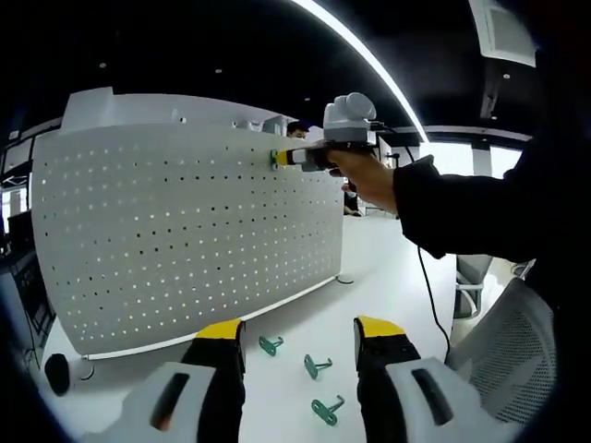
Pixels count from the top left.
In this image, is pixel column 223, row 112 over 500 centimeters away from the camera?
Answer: no
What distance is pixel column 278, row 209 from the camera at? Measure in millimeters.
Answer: 390 millimeters
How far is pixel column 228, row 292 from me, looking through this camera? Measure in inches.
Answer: 13.2 inches
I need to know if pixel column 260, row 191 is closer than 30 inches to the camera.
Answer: yes
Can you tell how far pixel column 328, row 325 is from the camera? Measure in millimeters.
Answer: 354 millimeters
